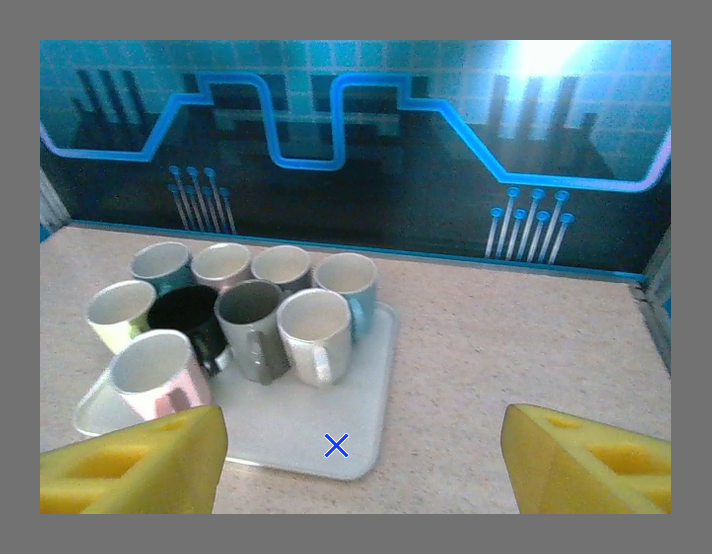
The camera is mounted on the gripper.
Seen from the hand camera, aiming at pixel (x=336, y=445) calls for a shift down.
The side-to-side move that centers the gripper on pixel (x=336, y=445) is 1.0 inches to the left.
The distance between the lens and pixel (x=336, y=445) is 17.3 inches.
